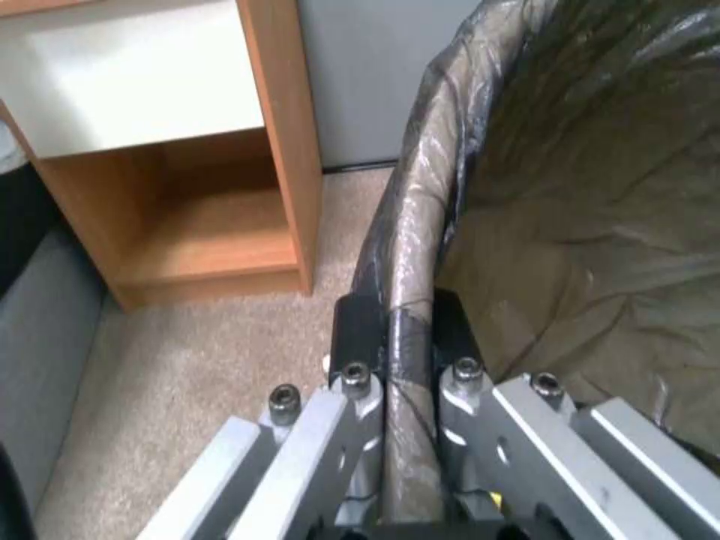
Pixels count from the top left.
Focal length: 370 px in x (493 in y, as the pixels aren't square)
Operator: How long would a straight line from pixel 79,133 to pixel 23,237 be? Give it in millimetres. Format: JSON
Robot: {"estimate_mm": 180}
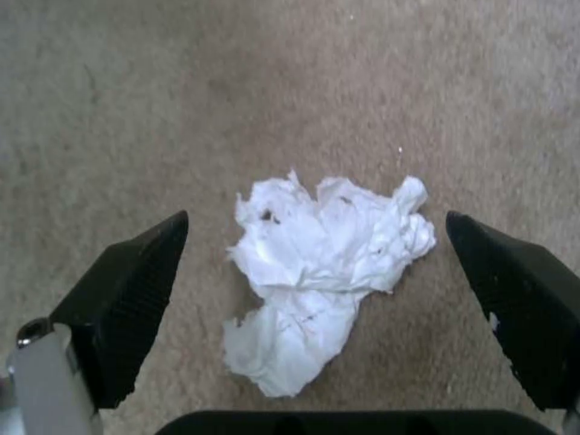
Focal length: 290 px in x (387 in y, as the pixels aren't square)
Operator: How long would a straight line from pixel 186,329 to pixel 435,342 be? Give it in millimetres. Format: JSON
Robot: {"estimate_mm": 120}
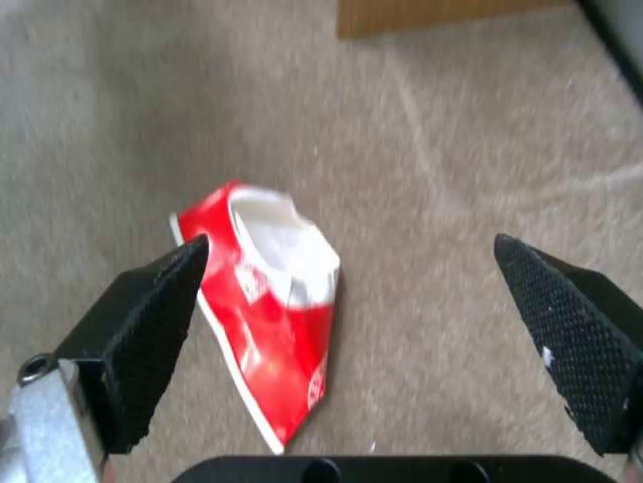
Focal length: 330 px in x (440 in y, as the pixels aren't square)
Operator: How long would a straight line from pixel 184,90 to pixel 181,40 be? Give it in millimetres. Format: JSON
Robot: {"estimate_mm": 60}
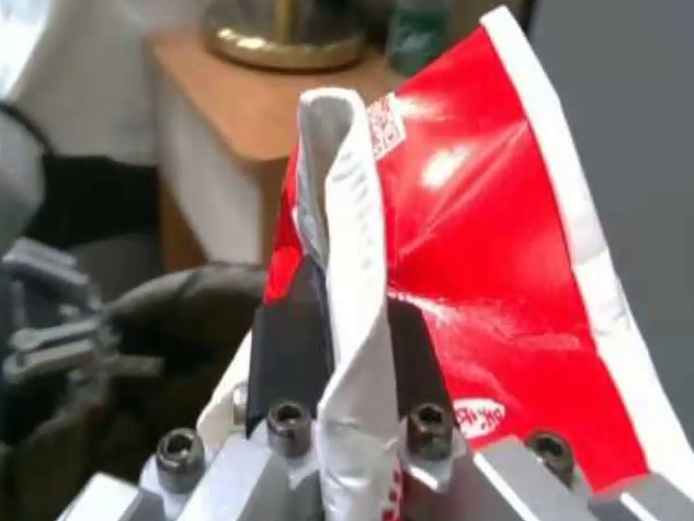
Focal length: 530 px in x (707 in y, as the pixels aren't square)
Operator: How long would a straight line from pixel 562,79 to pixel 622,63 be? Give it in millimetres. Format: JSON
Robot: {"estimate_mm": 57}
